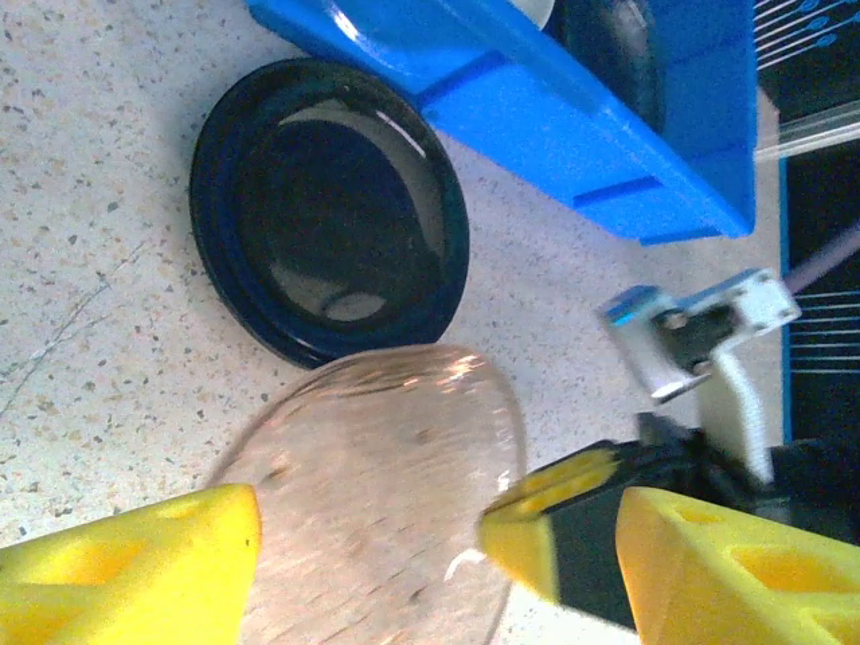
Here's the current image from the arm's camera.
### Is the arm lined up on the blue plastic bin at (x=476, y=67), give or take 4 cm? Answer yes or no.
No

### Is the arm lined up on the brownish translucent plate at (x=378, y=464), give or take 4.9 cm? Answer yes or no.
No

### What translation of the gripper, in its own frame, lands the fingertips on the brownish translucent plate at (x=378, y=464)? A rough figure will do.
3 cm to the left, then 11 cm down, then 14 cm forward

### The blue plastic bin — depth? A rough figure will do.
24 cm

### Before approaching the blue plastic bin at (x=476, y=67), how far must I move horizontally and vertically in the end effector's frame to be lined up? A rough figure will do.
2 cm to the right, then 7 cm up

